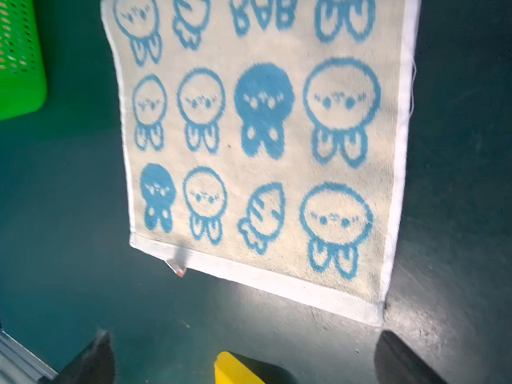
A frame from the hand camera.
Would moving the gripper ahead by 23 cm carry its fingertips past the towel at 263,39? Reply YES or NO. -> YES.
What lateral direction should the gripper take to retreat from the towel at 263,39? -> Left.
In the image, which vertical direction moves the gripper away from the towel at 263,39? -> Down.
